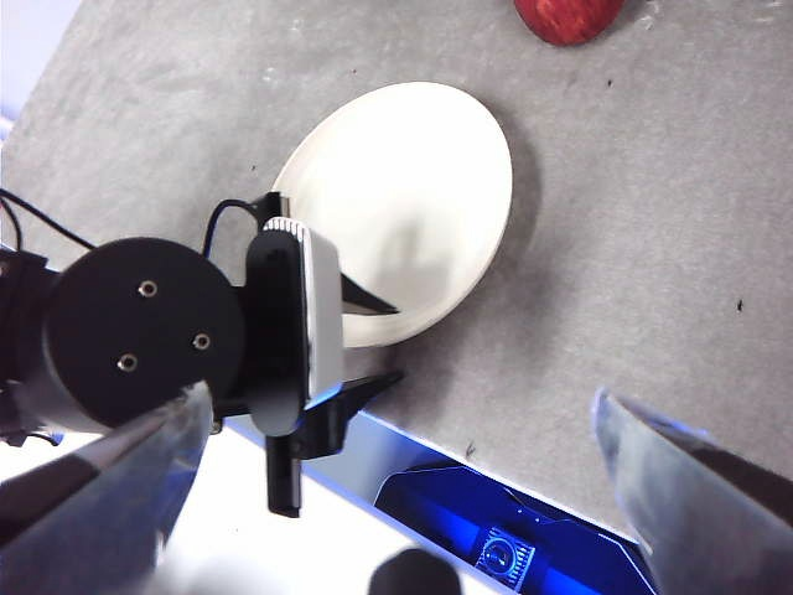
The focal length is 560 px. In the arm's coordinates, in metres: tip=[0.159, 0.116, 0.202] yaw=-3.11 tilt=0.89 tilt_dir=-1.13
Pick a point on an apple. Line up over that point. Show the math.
Apple: at (566, 19)
Going straight down, the gripper lands at: (564, 486)
Offset right in the picture ≈ 0.038 m
Offset up in the picture ≈ 0.263 m
Picture right, in the arm's axes = (cos(yaw), sin(yaw)) = (cos(-3.11), sin(-3.11)) = (-1.000, -0.032)
Picture up, in the arm's axes = (-sin(yaw), cos(yaw)) = (0.032, -1.000)
Move = offset right × picture right + offset up × picture up = 0.038 × (-1.000, -0.032) + 0.263 × (0.032, -1.000) = (-0.030, -0.264) m
Goal = tip + move = (0.159, 0.116) + (-0.030, -0.264) = (0.129, -0.148) m
Length of the move = √((-0.030)² + (-0.264)²) = 0.266 m
Already lined up (within 0.02 m)? 0.266 ≥ 0.02, so no
